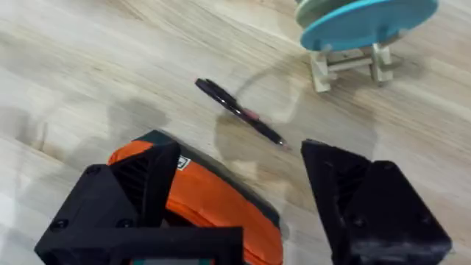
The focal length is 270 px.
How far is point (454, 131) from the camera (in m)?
0.309
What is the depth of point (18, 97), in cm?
38.6
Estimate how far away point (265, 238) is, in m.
0.286
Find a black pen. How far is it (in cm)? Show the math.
Location: (239, 111)
Opposite edges: (198, 78), (285, 144)
Size in the image = √((285 − 198)² + (144 − 78)²) = 109 px
Physical size ≈ 13.6 cm
Distance = focal length × physical size ÷ size in the image = 270 × 13.6 ÷ 109 = 33.7 cm
